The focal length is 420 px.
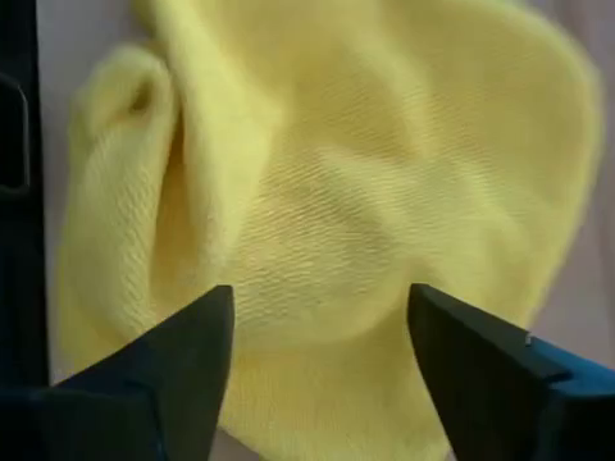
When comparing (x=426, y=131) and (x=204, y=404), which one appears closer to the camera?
(x=204, y=404)

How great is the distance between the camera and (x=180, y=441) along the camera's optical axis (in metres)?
0.066

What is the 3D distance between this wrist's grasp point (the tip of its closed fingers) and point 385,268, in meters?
0.043

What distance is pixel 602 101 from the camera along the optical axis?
180 millimetres

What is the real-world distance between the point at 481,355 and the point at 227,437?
12.8cm

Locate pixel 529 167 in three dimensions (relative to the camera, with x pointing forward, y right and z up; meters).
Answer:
(0.163, 0.085, 0.024)

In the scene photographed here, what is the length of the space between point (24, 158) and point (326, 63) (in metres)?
0.131

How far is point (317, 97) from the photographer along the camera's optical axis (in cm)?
16.7

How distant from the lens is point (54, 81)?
17.8 centimetres

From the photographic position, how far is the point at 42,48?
0.179 m

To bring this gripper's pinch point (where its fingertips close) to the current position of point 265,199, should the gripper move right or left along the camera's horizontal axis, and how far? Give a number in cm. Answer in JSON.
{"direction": "left", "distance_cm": 2.1}

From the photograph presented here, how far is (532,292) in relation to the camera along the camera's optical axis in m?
0.157

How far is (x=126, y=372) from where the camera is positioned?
2.40 inches

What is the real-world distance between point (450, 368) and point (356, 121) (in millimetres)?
106

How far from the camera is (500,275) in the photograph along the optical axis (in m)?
0.155

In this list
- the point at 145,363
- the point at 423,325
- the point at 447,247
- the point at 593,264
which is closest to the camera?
the point at 145,363

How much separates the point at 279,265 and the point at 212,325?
63 mm

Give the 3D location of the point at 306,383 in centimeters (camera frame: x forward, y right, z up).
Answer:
(15.0, 0.0, -5.5)

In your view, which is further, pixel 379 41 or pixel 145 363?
pixel 379 41

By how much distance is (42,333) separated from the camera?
16.9 centimetres

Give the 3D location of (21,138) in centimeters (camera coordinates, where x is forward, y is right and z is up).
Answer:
(16.8, -12.1, 3.9)

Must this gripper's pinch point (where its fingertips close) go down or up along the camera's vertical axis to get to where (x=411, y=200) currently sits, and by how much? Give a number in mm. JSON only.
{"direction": "up", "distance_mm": 30}

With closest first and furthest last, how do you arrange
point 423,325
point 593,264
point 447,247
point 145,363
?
point 145,363 < point 423,325 < point 447,247 < point 593,264

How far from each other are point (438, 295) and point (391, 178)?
0.226ft

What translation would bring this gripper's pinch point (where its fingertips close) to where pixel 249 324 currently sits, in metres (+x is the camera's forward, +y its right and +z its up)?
(0.029, -0.025, -0.012)

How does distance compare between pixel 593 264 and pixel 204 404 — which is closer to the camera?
pixel 204 404
